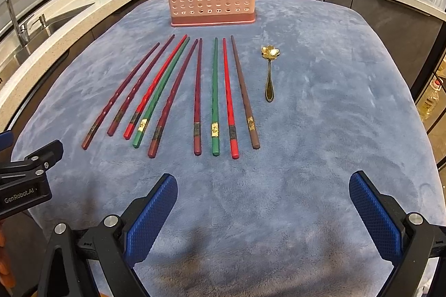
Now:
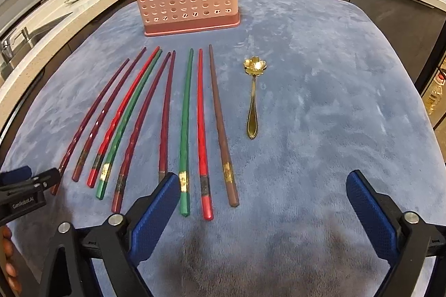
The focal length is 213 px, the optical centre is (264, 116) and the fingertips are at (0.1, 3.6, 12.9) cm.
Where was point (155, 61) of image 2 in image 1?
[184, 45]
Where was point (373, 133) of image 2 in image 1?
[364, 106]
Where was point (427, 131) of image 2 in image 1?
[411, 109]
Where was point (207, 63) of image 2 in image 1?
[230, 49]
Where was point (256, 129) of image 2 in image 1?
[272, 96]
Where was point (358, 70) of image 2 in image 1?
[354, 61]
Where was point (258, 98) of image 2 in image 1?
[273, 76]
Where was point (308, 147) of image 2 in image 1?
[312, 110]
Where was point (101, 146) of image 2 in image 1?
[139, 106]
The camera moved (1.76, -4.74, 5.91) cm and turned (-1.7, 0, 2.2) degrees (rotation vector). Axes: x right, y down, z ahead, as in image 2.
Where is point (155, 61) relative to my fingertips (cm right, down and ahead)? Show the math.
Match in image 1: (184, 45)
Lens distortion: too large to triangulate
Estimated depth ≈ 28.3 cm
Right of the camera ≈ -16.5 cm
Down from the camera ≈ -8.2 cm
Offset = (right, down, depth) - fingertips = (-16.5, -8.2, 28.3) - (0.1, 3.6, 12.9) = (-16.6, -11.8, 15.4) cm
Between the fingers? no
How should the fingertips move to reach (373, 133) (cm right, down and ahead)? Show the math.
Match in image 1: (364, 106)
Lens distortion: too large to triangulate
Estimated depth ≈ 21.4 cm
Right of the camera ≈ 12.1 cm
Down from the camera ≈ 2.0 cm
Offset = (right, down, depth) - fingertips = (12.1, 2.0, 21.4) - (0.1, 3.6, 12.9) = (12.0, -1.6, 8.5) cm
Between the fingers? no
